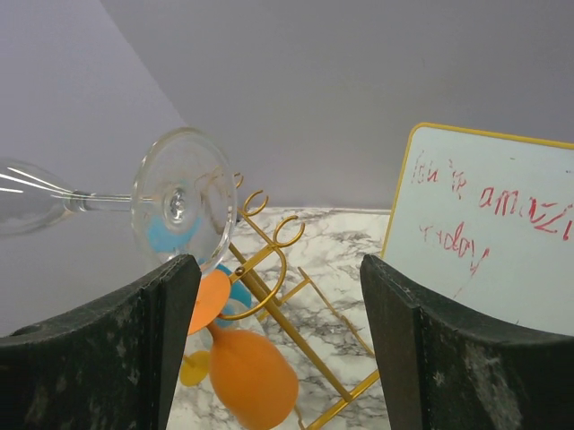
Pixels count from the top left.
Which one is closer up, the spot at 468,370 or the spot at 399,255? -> spot at 468,370
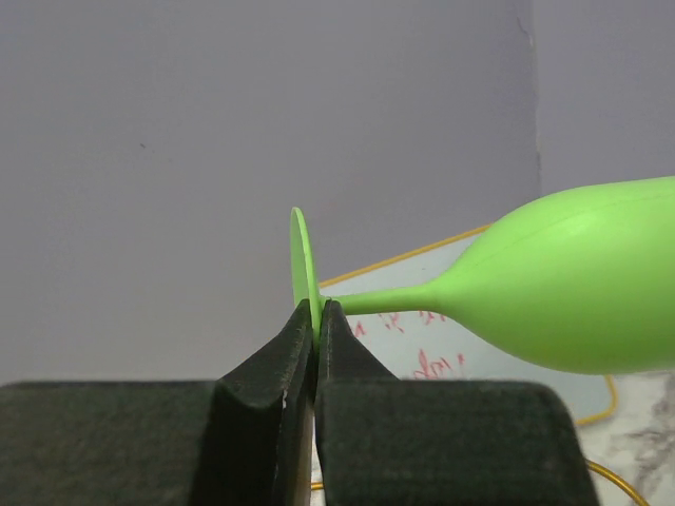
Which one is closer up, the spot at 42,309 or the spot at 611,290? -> spot at 611,290
